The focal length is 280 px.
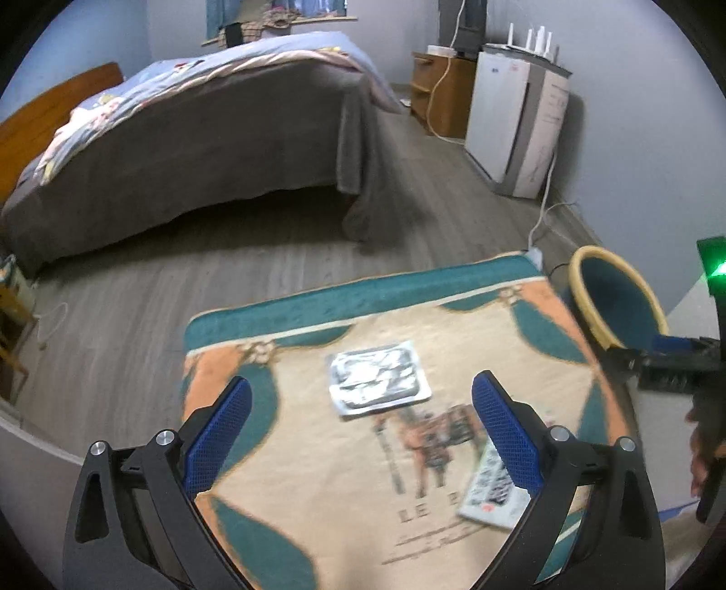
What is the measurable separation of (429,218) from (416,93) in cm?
117.8

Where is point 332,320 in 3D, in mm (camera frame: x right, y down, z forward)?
(-35, 23, 318)

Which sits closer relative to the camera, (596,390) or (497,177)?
(596,390)

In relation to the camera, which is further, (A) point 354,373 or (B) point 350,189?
(B) point 350,189

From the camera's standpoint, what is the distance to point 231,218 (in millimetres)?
837

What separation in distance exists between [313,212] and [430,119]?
1.014 metres

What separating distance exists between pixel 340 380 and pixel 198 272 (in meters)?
0.627

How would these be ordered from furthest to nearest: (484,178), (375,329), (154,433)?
(484,178) > (154,433) > (375,329)

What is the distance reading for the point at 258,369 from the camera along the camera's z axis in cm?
28.3

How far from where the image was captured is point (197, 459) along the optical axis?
61 mm

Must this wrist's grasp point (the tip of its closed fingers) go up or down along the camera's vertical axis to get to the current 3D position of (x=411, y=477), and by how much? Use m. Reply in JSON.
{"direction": "down", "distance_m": 0.132}

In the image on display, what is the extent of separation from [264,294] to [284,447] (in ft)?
1.532

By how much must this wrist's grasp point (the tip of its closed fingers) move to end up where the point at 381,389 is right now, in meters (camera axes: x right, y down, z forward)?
(0.018, 0.055, 0.140)

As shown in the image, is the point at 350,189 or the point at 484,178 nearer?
the point at 350,189

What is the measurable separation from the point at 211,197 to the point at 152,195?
215mm

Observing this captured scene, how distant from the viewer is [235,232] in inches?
31.19

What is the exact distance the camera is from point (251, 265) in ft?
2.313

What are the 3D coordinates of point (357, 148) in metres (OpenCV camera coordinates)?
(-0.014, -0.354, 0.587)

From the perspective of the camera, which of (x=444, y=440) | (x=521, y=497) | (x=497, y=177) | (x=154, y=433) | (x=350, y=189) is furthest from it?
(x=497, y=177)

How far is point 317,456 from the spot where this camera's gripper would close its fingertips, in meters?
0.161

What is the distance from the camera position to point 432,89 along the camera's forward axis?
115.1cm

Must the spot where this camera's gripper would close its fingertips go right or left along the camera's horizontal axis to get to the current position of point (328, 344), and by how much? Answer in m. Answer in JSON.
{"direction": "left", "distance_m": 0.039}

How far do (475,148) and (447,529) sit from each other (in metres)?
1.316

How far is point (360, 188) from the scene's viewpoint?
2.167ft

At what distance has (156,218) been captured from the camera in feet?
2.240

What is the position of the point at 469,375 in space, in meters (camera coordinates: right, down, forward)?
(0.116, 0.083, 0.286)

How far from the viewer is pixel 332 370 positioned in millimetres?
286
